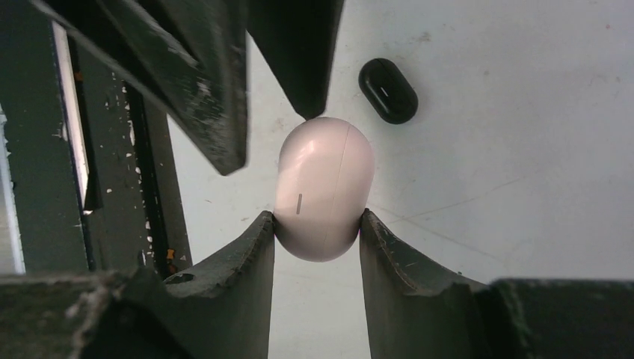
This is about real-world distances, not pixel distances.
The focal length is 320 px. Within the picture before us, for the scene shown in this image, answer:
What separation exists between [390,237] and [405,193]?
21.4 cm

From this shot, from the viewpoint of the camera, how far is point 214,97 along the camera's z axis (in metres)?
0.097

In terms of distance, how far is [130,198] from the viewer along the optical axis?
30.7 centimetres

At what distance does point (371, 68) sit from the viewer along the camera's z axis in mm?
298

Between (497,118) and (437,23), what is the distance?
11.3 centimetres

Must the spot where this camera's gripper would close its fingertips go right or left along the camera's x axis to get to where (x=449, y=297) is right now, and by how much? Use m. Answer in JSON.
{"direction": "right", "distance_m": 0.018}

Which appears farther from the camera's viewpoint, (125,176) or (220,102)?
(125,176)

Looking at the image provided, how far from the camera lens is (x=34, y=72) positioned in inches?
12.14

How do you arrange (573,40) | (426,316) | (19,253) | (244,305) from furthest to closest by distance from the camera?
(573,40) → (19,253) → (244,305) → (426,316)

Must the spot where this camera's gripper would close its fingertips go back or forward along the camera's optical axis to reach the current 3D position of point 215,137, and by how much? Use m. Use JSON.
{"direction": "back", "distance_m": 0.043}

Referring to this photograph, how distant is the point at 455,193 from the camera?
0.314 meters

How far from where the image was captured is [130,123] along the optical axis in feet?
1.019

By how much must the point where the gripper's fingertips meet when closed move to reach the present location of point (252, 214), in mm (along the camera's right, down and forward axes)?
(-64, 15, 161)

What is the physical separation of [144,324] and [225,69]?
70mm

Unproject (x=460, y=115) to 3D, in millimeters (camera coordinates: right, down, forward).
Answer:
(140, -64, 319)

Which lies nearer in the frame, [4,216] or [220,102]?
[220,102]

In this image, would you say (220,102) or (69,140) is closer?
(220,102)

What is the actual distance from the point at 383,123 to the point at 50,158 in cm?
32.2

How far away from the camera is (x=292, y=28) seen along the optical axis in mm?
141

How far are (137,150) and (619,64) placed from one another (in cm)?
49.0

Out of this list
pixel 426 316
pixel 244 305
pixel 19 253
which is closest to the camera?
pixel 426 316

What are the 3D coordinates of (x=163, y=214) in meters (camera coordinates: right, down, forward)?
(-0.155, 0.034, 0.318)

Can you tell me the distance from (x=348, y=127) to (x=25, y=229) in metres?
0.343

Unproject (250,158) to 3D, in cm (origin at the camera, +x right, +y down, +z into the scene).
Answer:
(-6.7, -2.1, 31.3)

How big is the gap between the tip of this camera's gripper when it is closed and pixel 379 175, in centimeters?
17.6

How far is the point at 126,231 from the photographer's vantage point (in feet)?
1.000

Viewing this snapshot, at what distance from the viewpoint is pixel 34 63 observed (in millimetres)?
309
